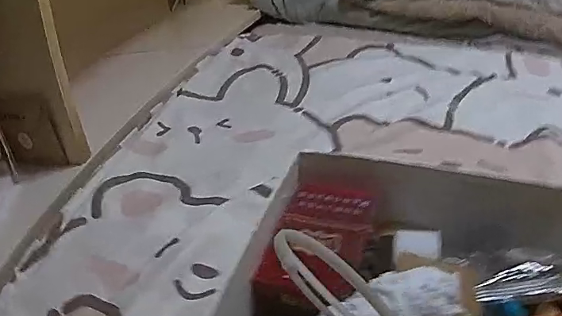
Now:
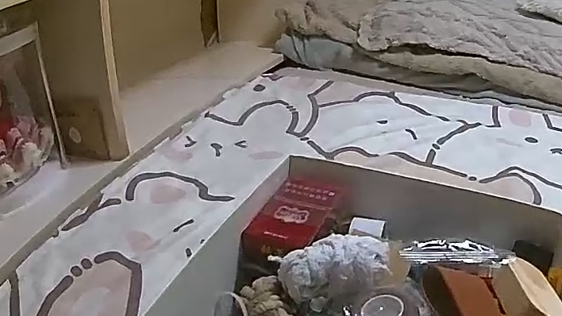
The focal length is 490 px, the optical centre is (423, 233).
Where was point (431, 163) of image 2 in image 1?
[451, 127]
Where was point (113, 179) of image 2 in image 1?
[75, 191]
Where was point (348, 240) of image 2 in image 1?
[408, 283]
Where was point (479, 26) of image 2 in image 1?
out of view
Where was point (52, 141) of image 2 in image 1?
out of view
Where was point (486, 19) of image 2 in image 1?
out of view
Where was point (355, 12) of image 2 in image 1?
out of view
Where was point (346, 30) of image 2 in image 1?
out of view
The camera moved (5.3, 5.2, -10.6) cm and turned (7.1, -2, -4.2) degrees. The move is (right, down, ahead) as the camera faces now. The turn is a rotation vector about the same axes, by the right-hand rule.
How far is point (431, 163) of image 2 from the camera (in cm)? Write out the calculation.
Match in image 1: (451, 127)
Lens distortion: small
With the camera's turn undone = (451, 127) rotated by (-7.1, 2, 4.2) degrees = (473, 192)
Parallax in x = 473 - 431 = 42 px
Pixels from centre = 473 - 423 = 50 px
Depth = (focal length * move right - pixels from centre * move ahead) / parallax = (490 * 5.3 - 50 * (-10.6)) / 42 = (2597 - (-530)) / 42 = 3127 / 42 = 74.5 cm
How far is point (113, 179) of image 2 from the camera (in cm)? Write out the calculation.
Match in image 1: (75, 191)
Lens distortion: too large to triangulate
Depth by eye: about 53.4 cm
